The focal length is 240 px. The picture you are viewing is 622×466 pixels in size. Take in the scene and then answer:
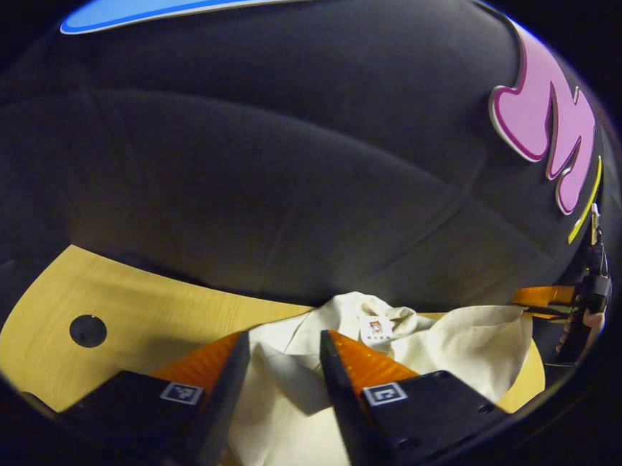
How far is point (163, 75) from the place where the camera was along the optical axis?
0.304ft

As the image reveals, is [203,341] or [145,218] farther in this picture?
[203,341]

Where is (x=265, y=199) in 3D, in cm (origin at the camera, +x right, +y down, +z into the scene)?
(-3.5, -3.0, 17.6)

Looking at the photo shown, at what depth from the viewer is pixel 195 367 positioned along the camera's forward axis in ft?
0.258

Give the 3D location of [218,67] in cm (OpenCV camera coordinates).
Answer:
(-5.3, -11.6, 9.7)

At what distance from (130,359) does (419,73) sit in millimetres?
394

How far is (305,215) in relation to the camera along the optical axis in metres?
0.190

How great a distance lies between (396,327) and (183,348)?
0.297 metres

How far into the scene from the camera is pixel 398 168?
0.159 metres

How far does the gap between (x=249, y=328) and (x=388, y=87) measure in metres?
0.317

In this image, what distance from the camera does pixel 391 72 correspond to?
0.347 feet

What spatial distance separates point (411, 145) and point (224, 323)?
0.294m

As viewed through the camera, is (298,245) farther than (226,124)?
Yes

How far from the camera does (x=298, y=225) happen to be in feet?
0.651

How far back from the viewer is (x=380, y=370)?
0.083m

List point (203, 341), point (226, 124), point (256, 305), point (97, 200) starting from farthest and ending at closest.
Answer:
1. point (256, 305)
2. point (203, 341)
3. point (97, 200)
4. point (226, 124)

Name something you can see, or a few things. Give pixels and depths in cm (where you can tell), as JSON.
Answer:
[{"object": "cream garment", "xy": [287, 404]}, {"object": "wooden table", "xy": [128, 310], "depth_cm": 20.8}]

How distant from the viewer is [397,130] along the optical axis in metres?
0.137
